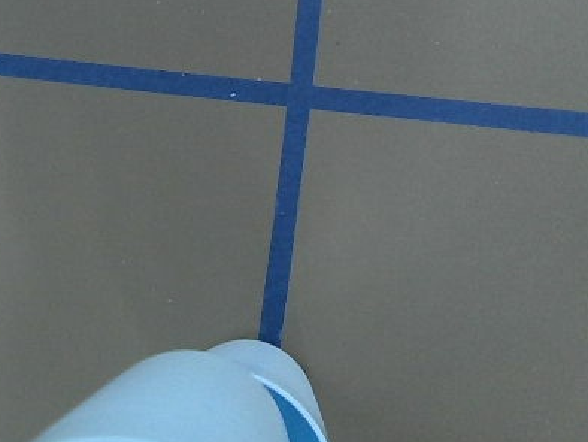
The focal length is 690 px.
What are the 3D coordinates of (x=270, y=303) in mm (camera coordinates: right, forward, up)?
(-10, 298, -35)

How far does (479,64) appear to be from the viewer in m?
0.287

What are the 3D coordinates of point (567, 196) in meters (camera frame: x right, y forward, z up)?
(0.111, 0.289, 0.010)

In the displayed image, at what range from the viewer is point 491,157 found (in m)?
0.289

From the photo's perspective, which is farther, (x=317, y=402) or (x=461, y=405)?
(x=461, y=405)

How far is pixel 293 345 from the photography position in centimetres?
29.9

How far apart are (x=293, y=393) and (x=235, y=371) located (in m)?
0.061

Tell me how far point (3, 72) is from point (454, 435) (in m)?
0.251

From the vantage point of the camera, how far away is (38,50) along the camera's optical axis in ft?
0.974

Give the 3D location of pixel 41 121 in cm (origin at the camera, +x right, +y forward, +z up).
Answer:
(-11.3, 29.9, 4.4)

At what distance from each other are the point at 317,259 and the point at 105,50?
13.0 cm

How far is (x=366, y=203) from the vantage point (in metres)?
0.293

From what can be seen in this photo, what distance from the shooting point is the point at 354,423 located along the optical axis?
0.299 metres

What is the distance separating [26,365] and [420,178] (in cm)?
19.2

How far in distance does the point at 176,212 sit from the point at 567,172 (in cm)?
16.3

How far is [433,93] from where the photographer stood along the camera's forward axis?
0.947ft

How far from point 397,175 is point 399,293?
49 mm

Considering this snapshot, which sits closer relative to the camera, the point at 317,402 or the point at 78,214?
the point at 317,402

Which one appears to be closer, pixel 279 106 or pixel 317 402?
pixel 317 402

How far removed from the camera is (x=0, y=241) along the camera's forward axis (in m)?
0.303

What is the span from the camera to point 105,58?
11.63 inches
